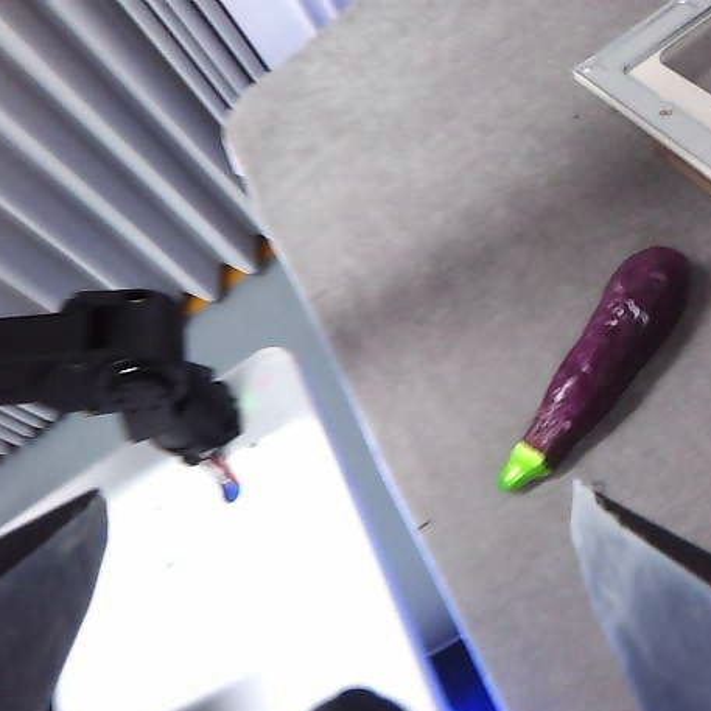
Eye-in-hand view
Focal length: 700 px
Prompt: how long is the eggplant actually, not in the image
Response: about 15.3 centimeters

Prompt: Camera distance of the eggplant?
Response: about 39.6 centimeters

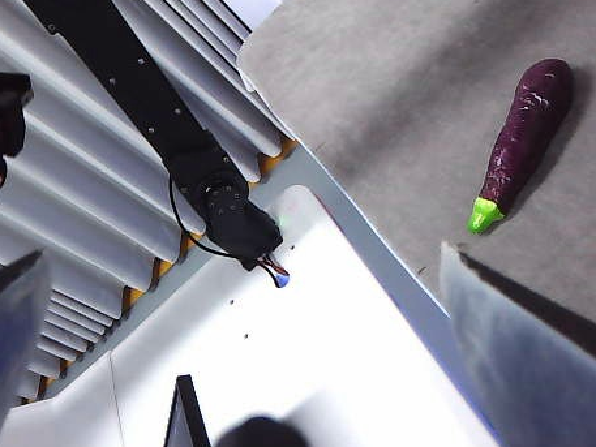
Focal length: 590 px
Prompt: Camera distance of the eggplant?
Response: about 49.3 centimeters

